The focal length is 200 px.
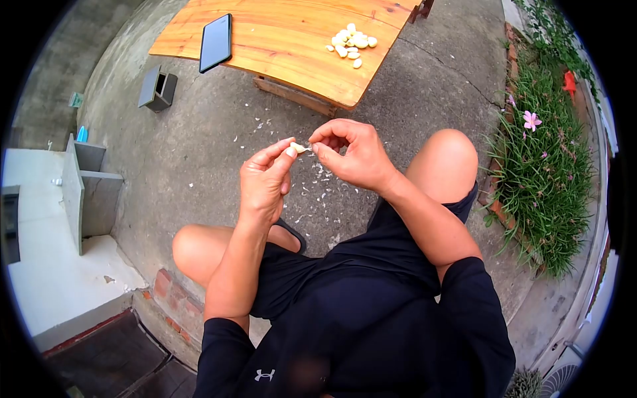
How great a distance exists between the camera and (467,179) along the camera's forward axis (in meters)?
0.30

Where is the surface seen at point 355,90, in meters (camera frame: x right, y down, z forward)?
(0.063, -0.169, 0.266)

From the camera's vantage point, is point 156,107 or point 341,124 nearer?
point 341,124

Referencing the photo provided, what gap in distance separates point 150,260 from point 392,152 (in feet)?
4.65

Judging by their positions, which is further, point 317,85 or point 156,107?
point 156,107

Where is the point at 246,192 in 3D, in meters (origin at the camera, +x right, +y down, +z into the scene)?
(-0.099, -0.016, 0.293)

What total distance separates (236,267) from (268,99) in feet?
2.48

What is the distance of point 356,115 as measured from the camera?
2.526ft

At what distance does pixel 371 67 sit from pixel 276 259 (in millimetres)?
432

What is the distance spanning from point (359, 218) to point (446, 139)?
51.8 centimetres

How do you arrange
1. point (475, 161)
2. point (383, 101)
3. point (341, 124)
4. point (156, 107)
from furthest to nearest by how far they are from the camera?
point (156, 107), point (383, 101), point (475, 161), point (341, 124)

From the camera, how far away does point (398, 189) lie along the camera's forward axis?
0.911ft

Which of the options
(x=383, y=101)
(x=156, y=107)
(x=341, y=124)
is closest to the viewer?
(x=341, y=124)

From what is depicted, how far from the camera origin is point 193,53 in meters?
0.30

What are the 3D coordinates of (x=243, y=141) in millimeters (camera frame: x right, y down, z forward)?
(-306, -274, 833)

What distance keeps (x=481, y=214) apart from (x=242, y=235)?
97.3 cm

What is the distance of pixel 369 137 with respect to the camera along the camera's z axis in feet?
0.85

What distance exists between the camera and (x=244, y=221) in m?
0.30

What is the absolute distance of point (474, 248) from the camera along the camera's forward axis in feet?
0.88

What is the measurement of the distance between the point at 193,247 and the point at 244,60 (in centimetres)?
37.4

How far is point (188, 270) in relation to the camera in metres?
0.35

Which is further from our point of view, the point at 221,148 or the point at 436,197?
the point at 221,148

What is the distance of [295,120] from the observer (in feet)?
2.62
